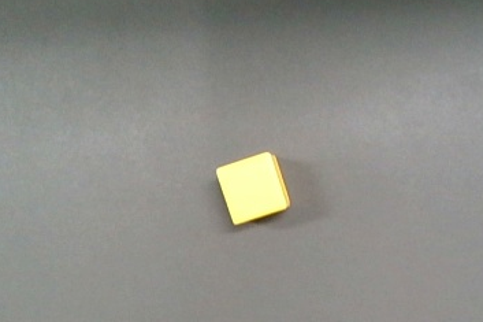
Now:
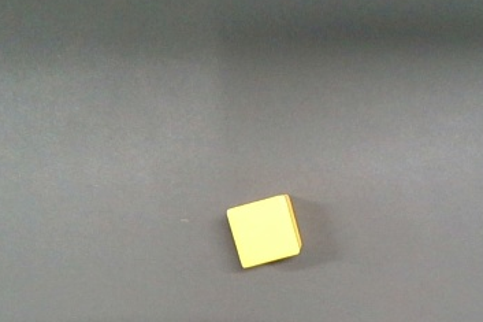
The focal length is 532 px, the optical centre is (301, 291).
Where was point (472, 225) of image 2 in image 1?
[453, 177]
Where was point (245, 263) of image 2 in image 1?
[236, 220]
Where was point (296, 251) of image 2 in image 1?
[284, 206]
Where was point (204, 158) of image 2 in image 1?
[194, 124]
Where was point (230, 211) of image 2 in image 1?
[219, 170]
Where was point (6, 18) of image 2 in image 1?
[0, 0]
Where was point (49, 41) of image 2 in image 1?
[42, 20]
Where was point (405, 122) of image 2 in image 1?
[383, 81]
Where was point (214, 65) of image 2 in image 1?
[199, 35]
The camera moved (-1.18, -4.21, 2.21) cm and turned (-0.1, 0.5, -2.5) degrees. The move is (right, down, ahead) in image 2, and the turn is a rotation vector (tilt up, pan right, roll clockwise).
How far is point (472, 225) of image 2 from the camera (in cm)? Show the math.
Same point in image 1: (453, 177)
Lens distortion: small
Corrected for the turn = (453, 177) rotated by (0.1, -0.5, 2.5) degrees = (453, 183)
Parallax in y = 183 - 225 = -42 px
Pixels from centre = 183 - 291 = -108 px
Depth = (focal length * move down - pixels from centre * move ahead) / parallax = (532 * (-4.21) - (-108) * 2.21) / (-42) = (-2239.72 - (-238.68)) / (-42) = -2001.04 / (-42) = 47.6 cm
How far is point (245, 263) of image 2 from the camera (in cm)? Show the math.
Same point in image 1: (236, 220)
Lens distortion: small
Corrected for the turn = (236, 220) rotated by (0.1, -0.5, 2.5) degrees = (234, 216)
Parallax in y = 216 - 263 = -47 px
Pixels from centre = 216 - 291 = -75 px
Depth = (focal length * move down - pixels from centre * move ahead) / parallax = (532 * (-4.21) - (-75) * 2.21) / (-47) = (-2239.72 - (-165.75)) / (-47) = -2073.97 / (-47) = 44.1 cm
